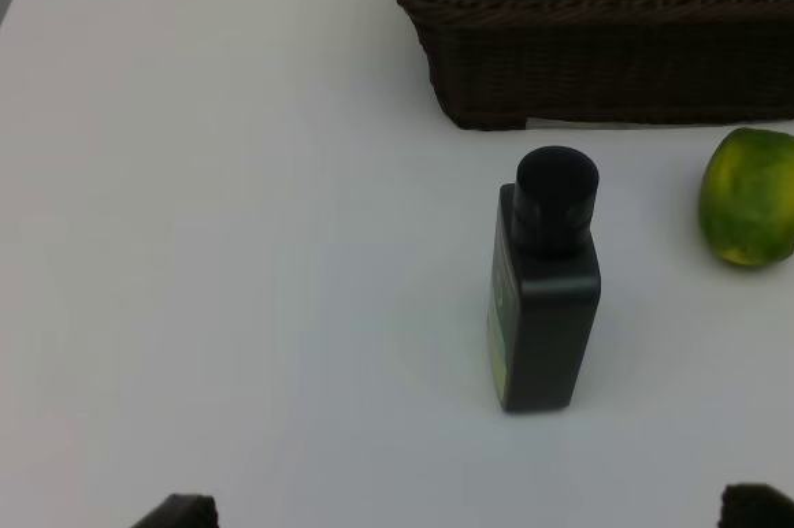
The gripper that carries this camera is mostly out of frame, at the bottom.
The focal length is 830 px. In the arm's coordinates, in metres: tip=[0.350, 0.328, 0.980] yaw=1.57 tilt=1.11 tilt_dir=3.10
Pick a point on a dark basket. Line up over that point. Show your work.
Dark basket: at (631, 63)
Where the gripper would land: below the picture
Error right in the picture ≈ 0.119 m
Error up in the picture ≈ 0.363 m
Picture right, in the arm's axes = (cos(yaw), sin(yaw)) = (cos(1.57), sin(1.57)) = (0.001, 1.000)
Picture up, in the arm's axes = (-sin(yaw), cos(yaw)) = (-1.000, 0.001)
Move = error right × picture right + error up × picture up = 0.119 × (0.001, 1.000) + 0.363 × (-1.000, 0.001) = (-0.363, 0.119) m
New position = tip + move = (0.350, 0.328) + (-0.363, 0.119) = (-0.013, 0.447) m
Length of the move = √((-0.363)² + 0.119²) = 0.382 m
Already lined up (within 0.02 m)? 0.382 ≥ 0.02, so no
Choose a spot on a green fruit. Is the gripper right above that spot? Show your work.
Green fruit: at (760, 197)
Where the gripper would land: below the picture
Error right in the picture ≈ 0.174 m
Error up in the picture ≈ 0.267 m
Picture right, in the arm's axes = (cos(yaw), sin(yaw)) = (cos(1.57), sin(1.57)) = (0.001, 1.000)
Picture up, in the arm's axes = (-sin(yaw), cos(yaw)) = (-1.000, 0.001)
Move = error right × picture right + error up × picture up = 0.174 × (0.001, 1.000) + 0.267 × (-1.000, 0.001) = (-0.267, 0.174) m
New position = tip + move = (0.350, 0.328) + (-0.267, 0.174) = (0.083, 0.502) m
Length of the move = √((-0.267)² + 0.174²) = 0.319 m
Lined up (within 0.02 m)? 0.319 ≥ 0.02, so no
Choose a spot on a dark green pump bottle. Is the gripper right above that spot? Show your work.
Dark green pump bottle: at (544, 302)
Where the gripper would land: below the picture
Error right in the picture ≈ 0.048 m
Error up in the picture ≈ 0.164 m
Picture right, in the arm's axes = (cos(yaw), sin(yaw)) = (cos(1.57), sin(1.57)) = (0.001, 1.000)
Picture up, in the arm's axes = (-sin(yaw), cos(yaw)) = (-1.000, 0.001)
Move = error right × picture right + error up × picture up = 0.048 × (0.001, 1.000) + 0.164 × (-1.000, 0.001) = (-0.164, 0.048) m
New position = tip + move = (0.350, 0.328) + (-0.164, 0.048) = (0.186, 0.376) m
Length of the move = √((-0.164)² + 0.048²) = 0.171 m
Lined up (within 0.02 m)? 0.171 ≥ 0.02, so no
